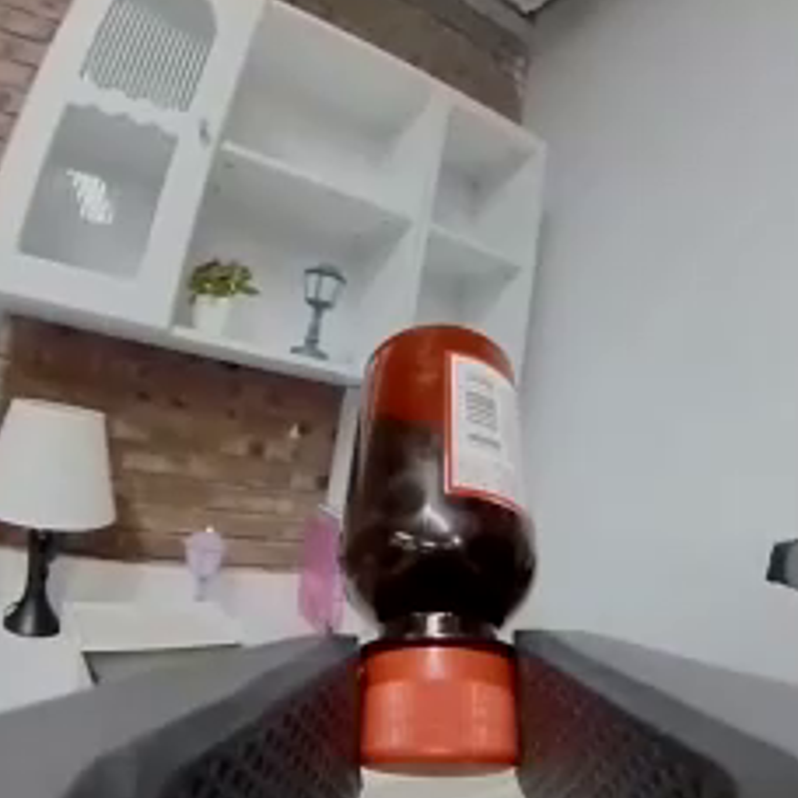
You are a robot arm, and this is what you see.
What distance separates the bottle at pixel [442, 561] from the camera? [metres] 0.107
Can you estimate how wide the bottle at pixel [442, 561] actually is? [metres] 0.042
